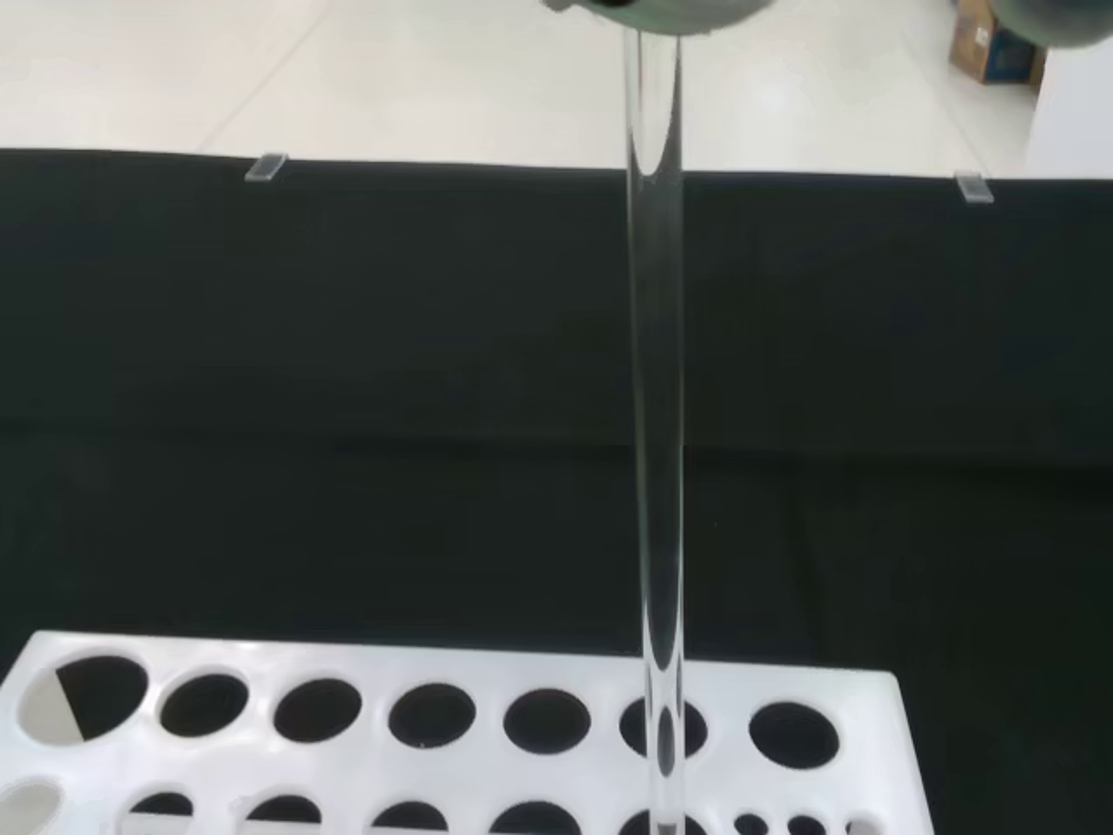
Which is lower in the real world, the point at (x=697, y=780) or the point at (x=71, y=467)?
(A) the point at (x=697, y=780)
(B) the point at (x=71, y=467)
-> (B) the point at (x=71, y=467)
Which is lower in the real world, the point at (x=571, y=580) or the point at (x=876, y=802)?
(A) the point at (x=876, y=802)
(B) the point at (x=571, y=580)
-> (B) the point at (x=571, y=580)
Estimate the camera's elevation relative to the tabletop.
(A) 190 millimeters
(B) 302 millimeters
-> (B) 302 millimeters
